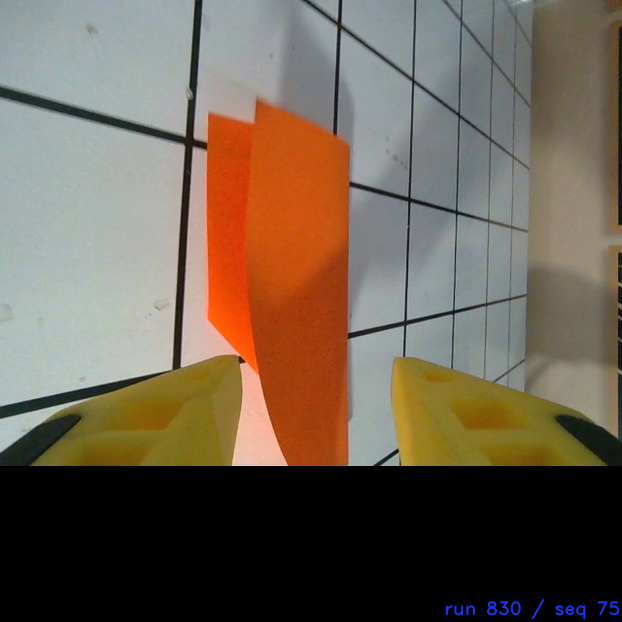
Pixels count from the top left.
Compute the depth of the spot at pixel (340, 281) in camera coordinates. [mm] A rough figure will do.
236
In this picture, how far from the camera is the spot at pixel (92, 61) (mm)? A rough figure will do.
138
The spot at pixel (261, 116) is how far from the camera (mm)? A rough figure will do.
191
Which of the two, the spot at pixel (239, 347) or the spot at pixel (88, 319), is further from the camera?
spot at pixel (239, 347)
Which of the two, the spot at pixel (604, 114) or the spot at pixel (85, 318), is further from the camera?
spot at pixel (604, 114)
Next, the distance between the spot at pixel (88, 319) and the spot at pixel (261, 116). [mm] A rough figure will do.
118
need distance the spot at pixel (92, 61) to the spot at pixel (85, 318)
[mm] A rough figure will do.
93
